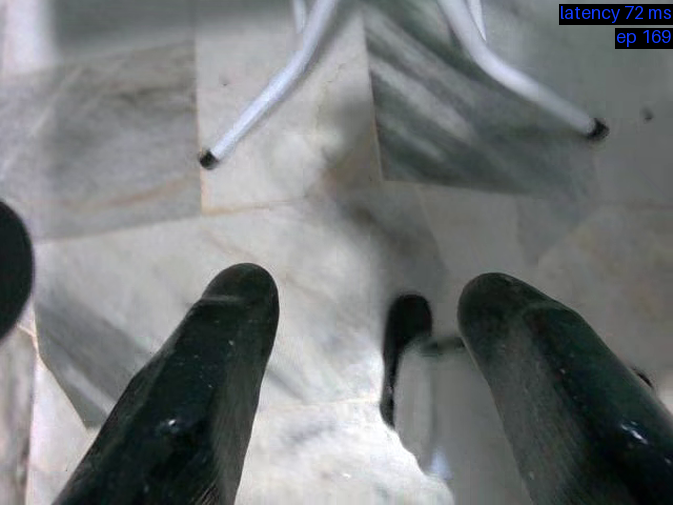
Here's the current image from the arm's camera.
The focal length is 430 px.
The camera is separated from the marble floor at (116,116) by 27.8 inches.
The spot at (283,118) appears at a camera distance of 26.5 inches.
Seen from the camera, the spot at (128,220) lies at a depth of 27.1 inches.
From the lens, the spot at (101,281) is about 27.0 inches away.
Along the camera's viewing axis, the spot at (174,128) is 27.2 inches out.
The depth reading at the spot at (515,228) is 25.0 inches.
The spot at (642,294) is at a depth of 24.3 inches.
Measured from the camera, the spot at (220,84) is 27.0 inches away.
